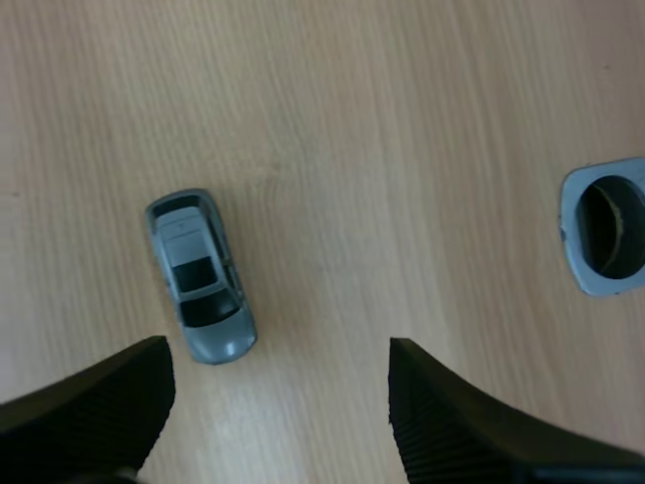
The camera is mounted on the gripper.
Measure the straight-line distance from the small grey toy car at (199,275) to the surface at (431,313). Measure in meters. A rough figure will do. Use a full sentence. -> Measured in 3D, the distance from the small grey toy car at (199,275) to the surface at (431,313) is 0.11 m.
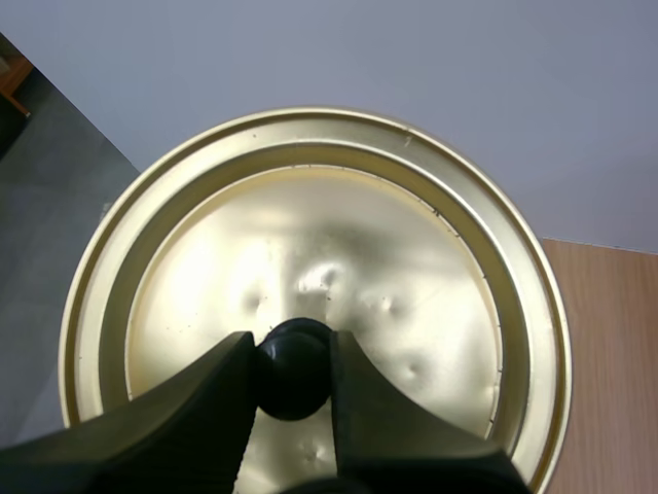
Measure the straight-line distance from the surface at (291,291) to the lid at (411,279). Measure in meters. A rough figure will do. Use a full sentence. -> Measured in 3D, the distance from the surface at (291,291) to the lid at (411,279) is 0.05 m.
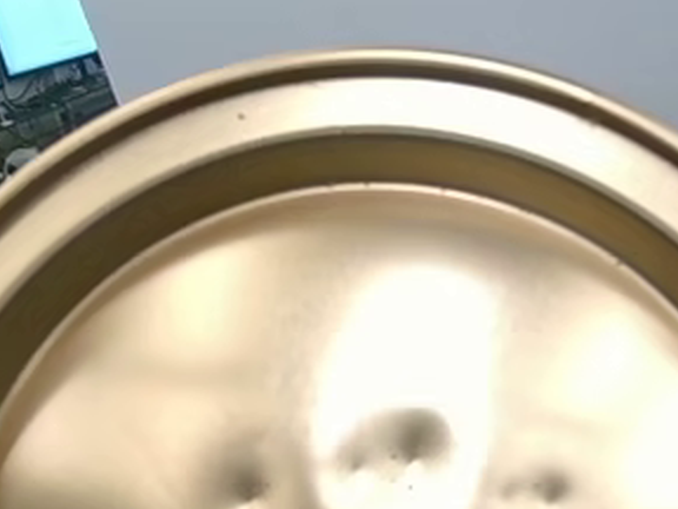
Measure the straight-line distance from the surface at (15,121) to the surface at (236,215). Measure in meters. A rough figure will do. Use a full sentence. -> Measured in 3D, the distance from the surface at (15,121) to the surface at (236,215) is 3.19 m.
